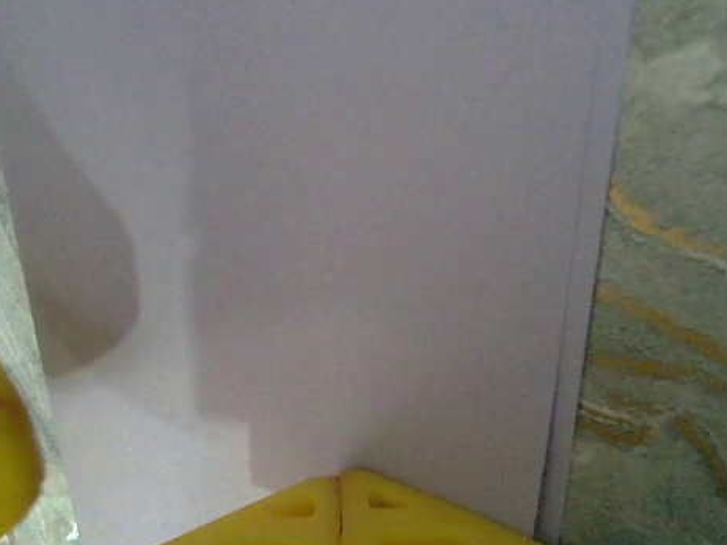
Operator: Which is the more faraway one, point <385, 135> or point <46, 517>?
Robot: point <46, 517>
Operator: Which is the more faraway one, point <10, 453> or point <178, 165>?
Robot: point <178, 165>
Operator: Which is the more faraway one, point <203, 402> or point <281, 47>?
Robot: point <203, 402>
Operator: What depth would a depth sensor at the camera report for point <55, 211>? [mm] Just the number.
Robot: 142
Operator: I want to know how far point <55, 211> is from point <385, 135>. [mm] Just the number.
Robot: 103
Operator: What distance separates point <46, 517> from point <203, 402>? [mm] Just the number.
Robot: 152
